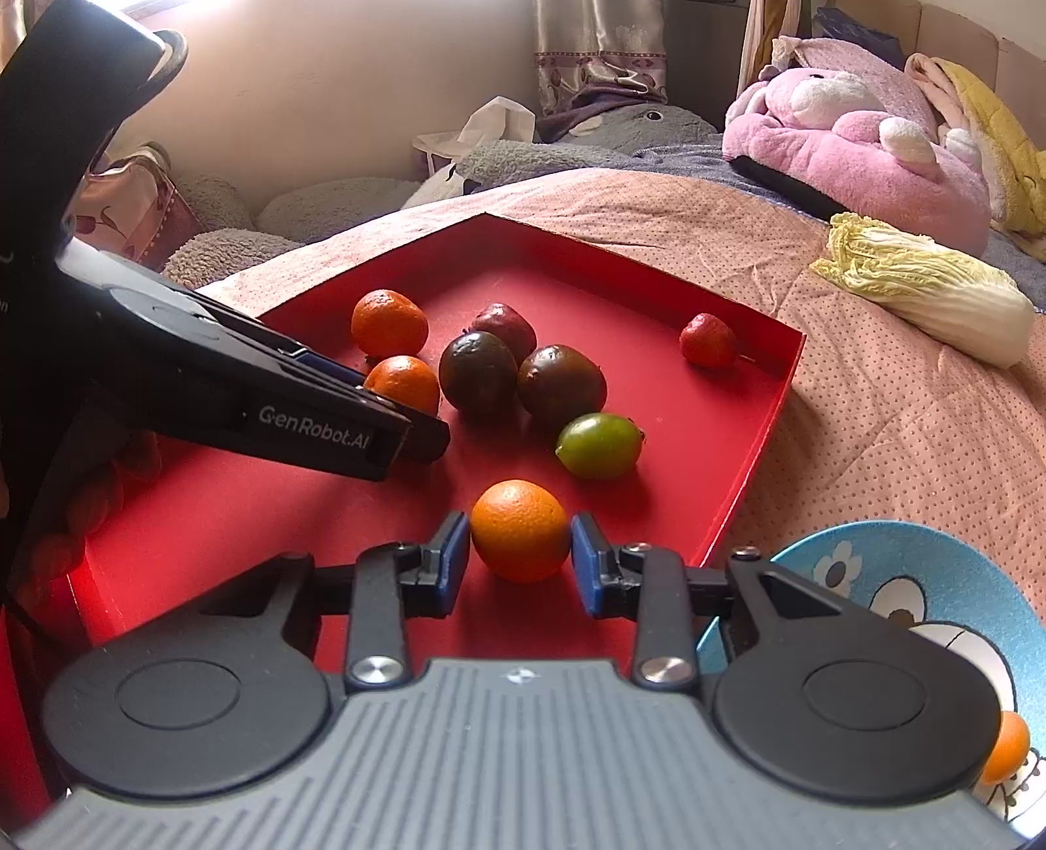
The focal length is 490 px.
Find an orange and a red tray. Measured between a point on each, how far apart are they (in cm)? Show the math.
Orange: at (521, 529), depth ≈ 13.5 cm
Red tray: at (219, 512), depth ≈ 18.0 cm
Offset in the image plane ≈ 13.2 cm
Depth offset = 18.0 − 13.5 = 4.5 cm
Straight-line distance = √(offset in the image plane² + depth offset²) = √(13.2² + 4.5²) = 13.9 cm
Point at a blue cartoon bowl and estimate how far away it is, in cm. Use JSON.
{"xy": [916, 577], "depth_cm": 14.7}
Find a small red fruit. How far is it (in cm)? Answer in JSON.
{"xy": [706, 340], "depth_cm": 24.6}
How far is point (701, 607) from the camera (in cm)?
8.8
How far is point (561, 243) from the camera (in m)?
0.314
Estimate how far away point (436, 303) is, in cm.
30.0
